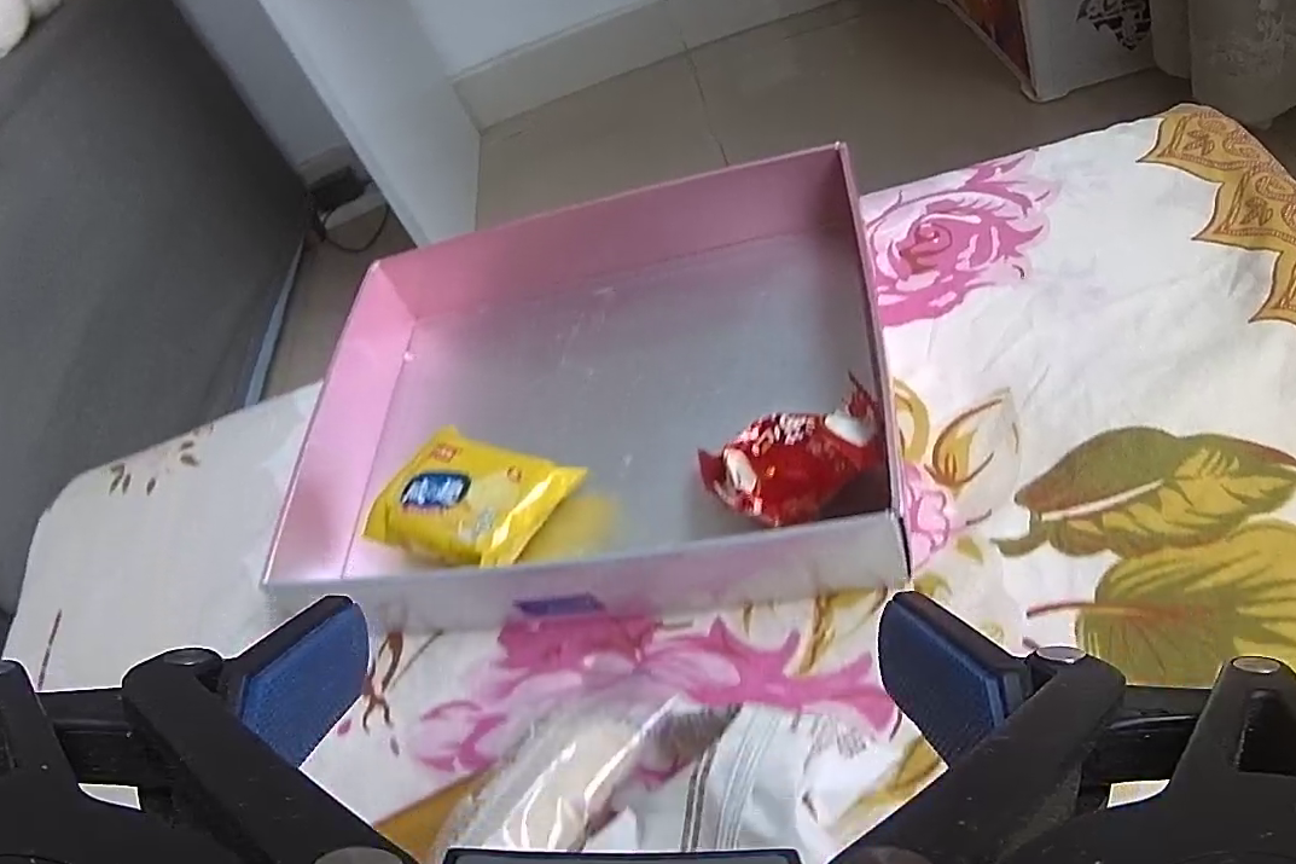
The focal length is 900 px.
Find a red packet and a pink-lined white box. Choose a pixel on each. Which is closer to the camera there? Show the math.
Red packet: at (789, 462), depth ≈ 30.8 cm
Pink-lined white box: at (614, 336), depth ≈ 42.5 cm
Compare the depths: 30.8 < 42.5
Answer: red packet
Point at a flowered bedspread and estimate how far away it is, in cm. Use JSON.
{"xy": [1184, 440], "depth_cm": 28.3}
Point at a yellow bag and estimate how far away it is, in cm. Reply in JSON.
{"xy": [466, 500], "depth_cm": 36.0}
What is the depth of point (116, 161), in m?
0.82
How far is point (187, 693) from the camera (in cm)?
7.9
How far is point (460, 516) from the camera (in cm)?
35.5
